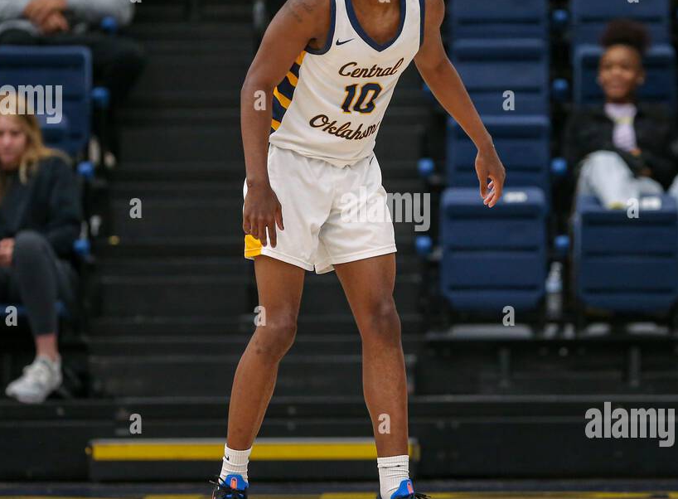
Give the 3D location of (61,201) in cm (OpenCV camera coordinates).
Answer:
(-128, -22, 722)

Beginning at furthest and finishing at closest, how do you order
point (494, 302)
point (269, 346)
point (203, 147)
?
point (203, 147) > point (494, 302) > point (269, 346)

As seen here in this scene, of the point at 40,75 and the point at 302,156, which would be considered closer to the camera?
the point at 302,156

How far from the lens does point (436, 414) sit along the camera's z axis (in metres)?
6.58

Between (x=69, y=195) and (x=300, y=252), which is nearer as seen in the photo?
(x=300, y=252)

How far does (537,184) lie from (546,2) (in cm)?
152

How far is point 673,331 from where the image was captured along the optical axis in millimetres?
7129

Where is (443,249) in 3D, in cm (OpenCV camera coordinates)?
(48, 0, 714)

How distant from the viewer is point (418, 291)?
25.1ft

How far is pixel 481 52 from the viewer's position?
8.22 m

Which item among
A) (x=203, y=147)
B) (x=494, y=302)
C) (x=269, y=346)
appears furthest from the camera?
(x=203, y=147)

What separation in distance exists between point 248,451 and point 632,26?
3970 mm

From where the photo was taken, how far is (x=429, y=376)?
721 centimetres

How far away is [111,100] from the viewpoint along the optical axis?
334 inches

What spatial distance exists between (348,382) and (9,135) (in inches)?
76.5

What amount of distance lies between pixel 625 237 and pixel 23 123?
282 centimetres

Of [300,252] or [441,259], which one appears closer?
[300,252]

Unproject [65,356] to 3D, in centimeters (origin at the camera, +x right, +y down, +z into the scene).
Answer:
(-127, 50, 728)

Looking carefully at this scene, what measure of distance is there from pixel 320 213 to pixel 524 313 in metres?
2.83

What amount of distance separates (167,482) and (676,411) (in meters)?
2.16

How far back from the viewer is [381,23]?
14.8ft

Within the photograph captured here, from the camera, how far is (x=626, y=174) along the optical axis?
7.24 meters

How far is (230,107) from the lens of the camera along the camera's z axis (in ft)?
28.9
